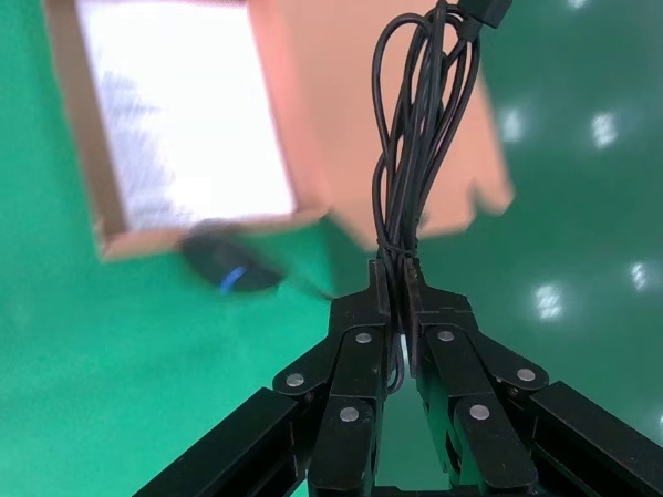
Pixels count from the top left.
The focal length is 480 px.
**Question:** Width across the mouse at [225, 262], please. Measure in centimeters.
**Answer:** About 4.8 cm

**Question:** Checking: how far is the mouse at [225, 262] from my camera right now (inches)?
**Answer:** About 15.5 in

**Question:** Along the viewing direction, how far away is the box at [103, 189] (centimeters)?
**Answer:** About 35.0 cm

